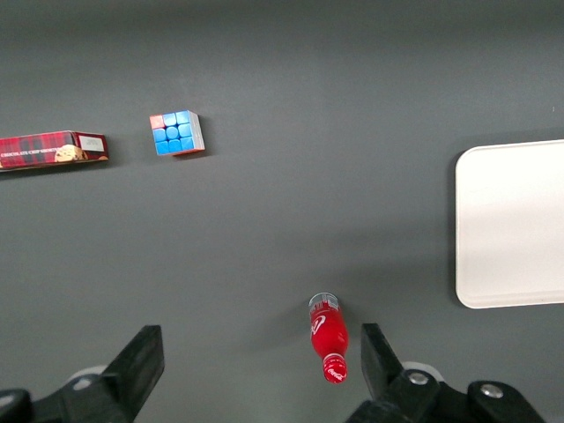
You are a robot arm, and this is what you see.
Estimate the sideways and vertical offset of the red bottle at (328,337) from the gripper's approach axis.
Right: 72 mm, down: 158 mm
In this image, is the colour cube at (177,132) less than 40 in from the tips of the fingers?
Yes
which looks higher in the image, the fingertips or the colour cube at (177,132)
The colour cube at (177,132)
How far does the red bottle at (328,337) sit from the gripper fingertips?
323 mm
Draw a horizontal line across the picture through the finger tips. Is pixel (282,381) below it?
Yes
